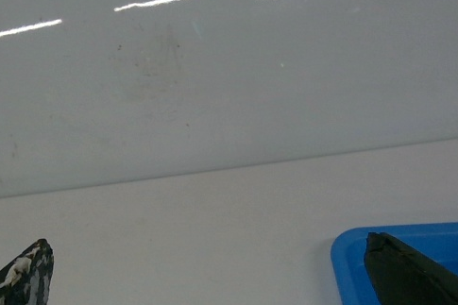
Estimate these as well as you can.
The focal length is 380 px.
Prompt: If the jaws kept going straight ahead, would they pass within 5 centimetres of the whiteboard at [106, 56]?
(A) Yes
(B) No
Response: (B) No

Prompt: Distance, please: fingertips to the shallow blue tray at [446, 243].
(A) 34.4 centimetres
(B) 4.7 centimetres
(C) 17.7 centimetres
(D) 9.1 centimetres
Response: (A) 34.4 centimetres

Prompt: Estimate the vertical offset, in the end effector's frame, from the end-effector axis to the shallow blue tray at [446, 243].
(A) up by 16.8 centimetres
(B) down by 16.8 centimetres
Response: (B) down by 16.8 centimetres

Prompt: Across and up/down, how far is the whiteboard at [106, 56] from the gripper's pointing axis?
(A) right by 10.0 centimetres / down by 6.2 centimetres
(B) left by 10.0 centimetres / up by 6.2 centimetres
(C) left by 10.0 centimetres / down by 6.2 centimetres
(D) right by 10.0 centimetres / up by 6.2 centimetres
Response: (C) left by 10.0 centimetres / down by 6.2 centimetres

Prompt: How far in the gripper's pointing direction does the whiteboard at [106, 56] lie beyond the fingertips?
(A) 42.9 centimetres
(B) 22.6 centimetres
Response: (A) 42.9 centimetres

